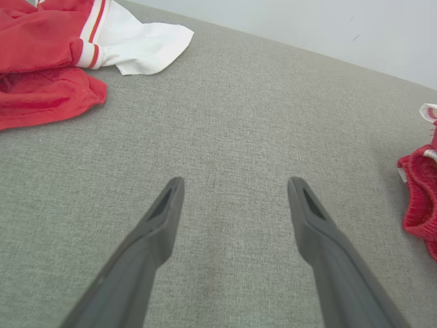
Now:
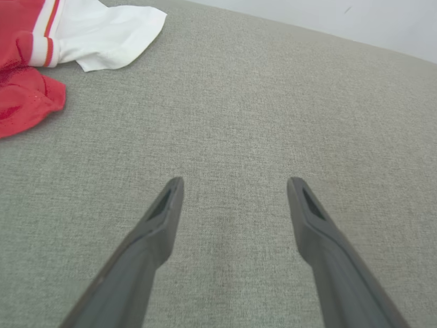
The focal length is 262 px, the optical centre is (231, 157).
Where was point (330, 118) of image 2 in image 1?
[333, 129]
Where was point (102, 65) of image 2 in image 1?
[137, 70]
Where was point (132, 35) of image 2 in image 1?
[163, 47]
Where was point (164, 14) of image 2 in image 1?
[191, 32]
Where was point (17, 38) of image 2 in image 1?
[71, 42]
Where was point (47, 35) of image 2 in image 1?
[91, 42]
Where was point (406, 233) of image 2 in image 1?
[398, 232]
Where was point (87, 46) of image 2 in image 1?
[126, 54]
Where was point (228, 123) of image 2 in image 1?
[243, 126]
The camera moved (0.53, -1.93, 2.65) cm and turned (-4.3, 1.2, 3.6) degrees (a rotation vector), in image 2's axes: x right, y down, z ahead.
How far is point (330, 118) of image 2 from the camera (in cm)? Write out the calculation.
Same point in image 1: (333, 129)
Lens distortion: small
Without the rotation = (333, 129) rotated by (4.3, -1.2, -3.6) degrees = (325, 103)
Disparity in y = 103 − 118 = -15 px
Pixels from centre = 103 − 157 = -54 px
Depth = (focal length × move down − pixels from centre × move ahead) / disparity = (262 × (-1.93) − (-54) × 2.65) / (-15) = (-505.66 − (-143.1)) / (-15) = -362.56 / (-15) = 24.2 cm
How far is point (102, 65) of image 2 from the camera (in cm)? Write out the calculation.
Same point in image 1: (137, 70)
Lens distortion: small
Without the rotation = (137, 70) rotated by (4.3, -1.2, -3.6) degrees = (122, 53)
Disparity in x = 122 − 102 = 20 px
Pixels from centre = 122 − 231 = -109 px
Depth = (focal length × move right − pixels from centre × move ahead) / disparity = (262 × 0.53 − (-109) × 2.65) / 20 = (138.86 − (-288.85)) / 20 = 427.71 / 20 = 21.4 cm
